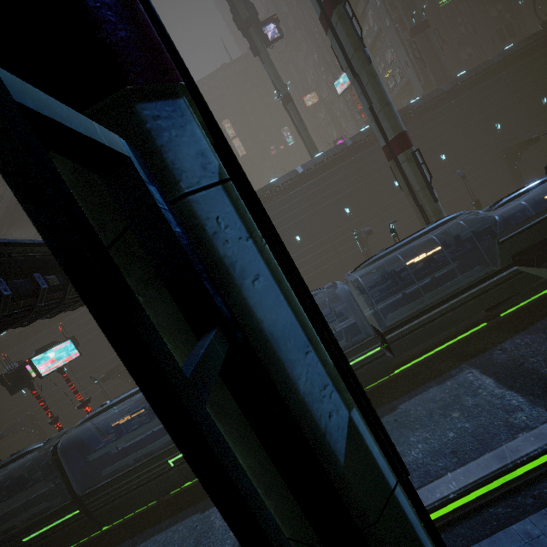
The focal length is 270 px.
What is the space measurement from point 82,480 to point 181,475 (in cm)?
503

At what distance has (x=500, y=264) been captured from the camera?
495 inches

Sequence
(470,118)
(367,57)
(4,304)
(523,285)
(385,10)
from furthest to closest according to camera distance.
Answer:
(385,10)
(470,118)
(367,57)
(523,285)
(4,304)

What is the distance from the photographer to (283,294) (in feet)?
4.84

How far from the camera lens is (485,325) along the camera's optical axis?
46.5ft

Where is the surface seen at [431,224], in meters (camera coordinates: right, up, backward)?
(7.85, 2.45, -13.62)

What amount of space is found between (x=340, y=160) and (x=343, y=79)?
17861 millimetres

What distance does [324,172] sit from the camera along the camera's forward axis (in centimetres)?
3022

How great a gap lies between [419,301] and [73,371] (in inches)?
1415

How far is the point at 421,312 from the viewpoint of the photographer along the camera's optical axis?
12.7m

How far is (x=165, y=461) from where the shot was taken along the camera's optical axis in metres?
13.2

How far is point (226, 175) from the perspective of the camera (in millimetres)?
1435

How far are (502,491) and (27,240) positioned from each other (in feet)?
52.3

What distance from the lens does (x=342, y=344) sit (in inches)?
513

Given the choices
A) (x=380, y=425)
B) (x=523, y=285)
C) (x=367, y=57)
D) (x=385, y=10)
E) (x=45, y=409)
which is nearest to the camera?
(x=380, y=425)

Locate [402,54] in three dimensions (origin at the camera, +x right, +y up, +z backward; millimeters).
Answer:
(18005, 30484, -38031)

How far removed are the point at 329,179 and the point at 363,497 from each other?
3057 cm

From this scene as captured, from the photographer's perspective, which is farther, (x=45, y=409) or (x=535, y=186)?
(x=45, y=409)

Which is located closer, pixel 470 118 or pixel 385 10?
pixel 470 118

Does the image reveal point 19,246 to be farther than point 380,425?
Yes

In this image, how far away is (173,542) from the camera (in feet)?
39.4

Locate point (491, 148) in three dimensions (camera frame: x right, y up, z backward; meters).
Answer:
(23.39, 13.46, -29.41)

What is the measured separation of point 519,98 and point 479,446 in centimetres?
3671
